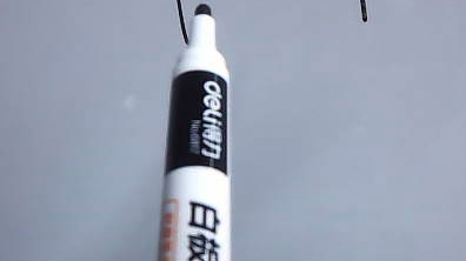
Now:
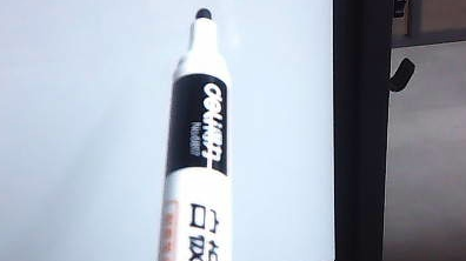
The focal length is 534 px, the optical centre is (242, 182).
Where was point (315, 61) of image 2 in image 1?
out of view
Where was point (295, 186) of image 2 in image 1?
out of view
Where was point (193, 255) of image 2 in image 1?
moved
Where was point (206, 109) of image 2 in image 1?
moved
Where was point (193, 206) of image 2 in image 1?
moved
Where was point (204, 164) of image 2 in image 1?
moved
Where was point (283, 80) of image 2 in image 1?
out of view
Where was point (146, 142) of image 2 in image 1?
out of view
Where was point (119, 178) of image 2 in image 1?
out of view
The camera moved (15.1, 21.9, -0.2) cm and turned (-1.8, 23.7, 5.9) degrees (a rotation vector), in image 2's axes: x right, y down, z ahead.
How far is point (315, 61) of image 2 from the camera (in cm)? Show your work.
In image 1: out of view, so can't triangulate
Depth by eye ≈ 38.3 cm
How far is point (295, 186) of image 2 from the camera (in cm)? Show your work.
In image 1: out of view, so can't triangulate
Depth by eye ≈ 43.2 cm
